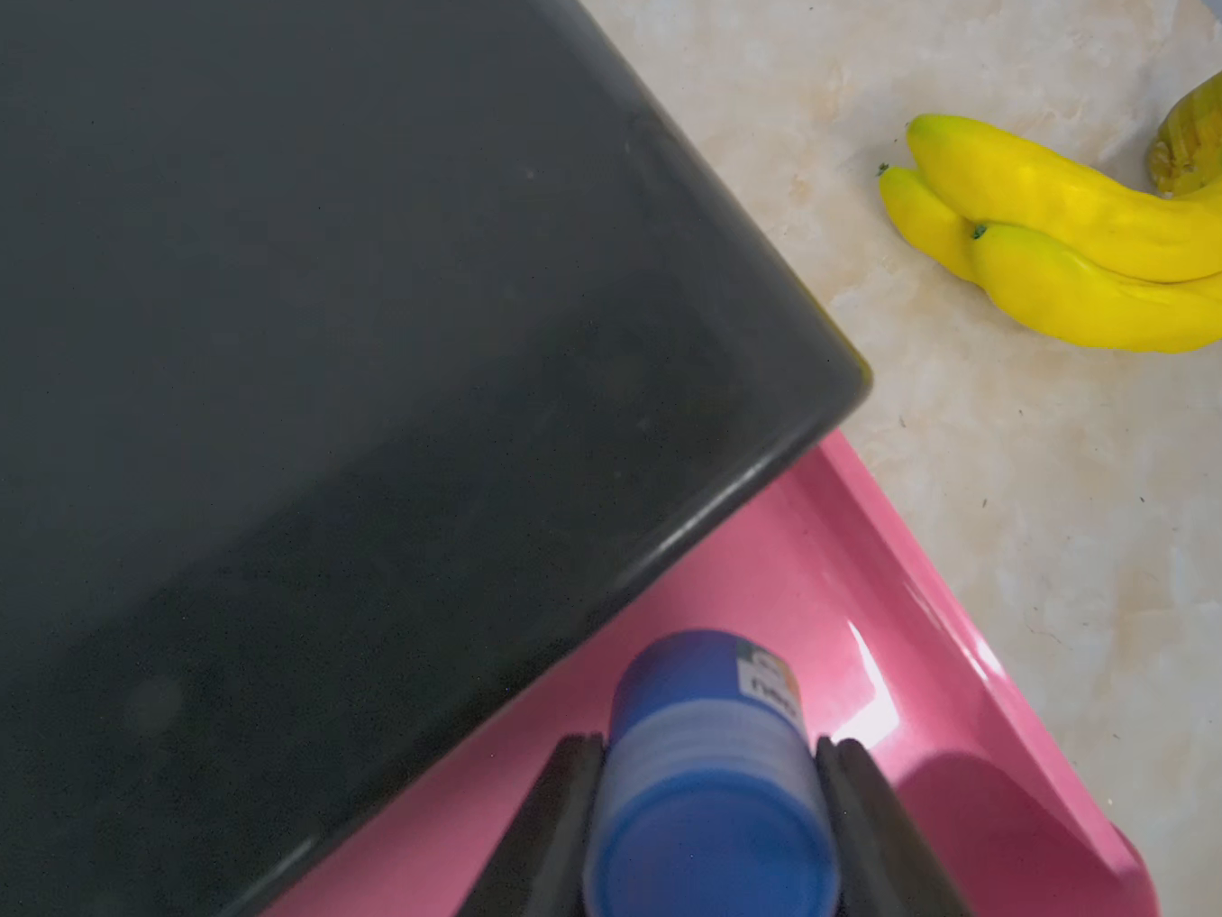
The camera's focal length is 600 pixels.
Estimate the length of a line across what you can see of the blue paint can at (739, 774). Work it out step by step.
True size ≈ 2.8 cm
Edge pixels: (602, 774), (817, 774)
Size in the image = 817 - 602 = 215 px
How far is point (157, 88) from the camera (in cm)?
8.8
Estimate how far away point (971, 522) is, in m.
0.263
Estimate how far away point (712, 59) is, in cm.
30.0
